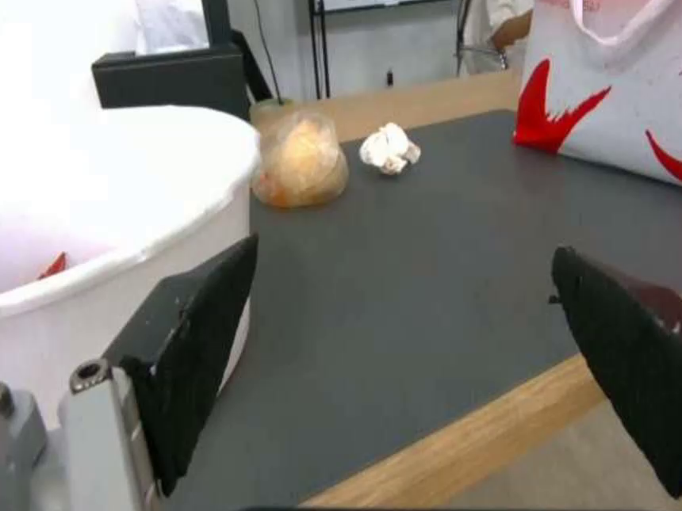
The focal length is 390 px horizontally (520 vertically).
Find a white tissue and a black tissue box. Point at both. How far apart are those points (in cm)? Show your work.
White tissue: at (386, 149), depth ≈ 43.1 cm
Black tissue box: at (198, 78), depth ≈ 57.6 cm
Gap in the image plane ≈ 29.9 cm
Depth gap = 57.6 - 43.1 = 14.5 cm
Straight-line distance = √(gap in the image plane² + depth gap²) = √(29.9² + 14.5²) = 33.2 cm
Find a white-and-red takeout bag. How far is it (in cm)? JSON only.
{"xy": [640, 74], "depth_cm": 35.1}
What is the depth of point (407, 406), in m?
0.20
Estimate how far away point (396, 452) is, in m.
0.18
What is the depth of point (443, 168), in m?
0.45
